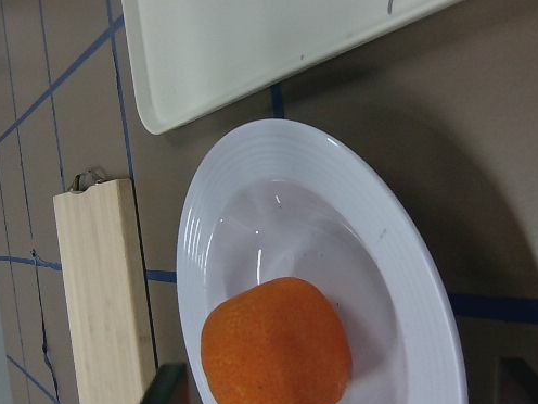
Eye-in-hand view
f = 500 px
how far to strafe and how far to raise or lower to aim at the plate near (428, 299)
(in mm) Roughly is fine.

right: 35 mm, up: 15 mm

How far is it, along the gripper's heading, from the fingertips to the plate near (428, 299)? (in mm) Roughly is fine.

27 mm

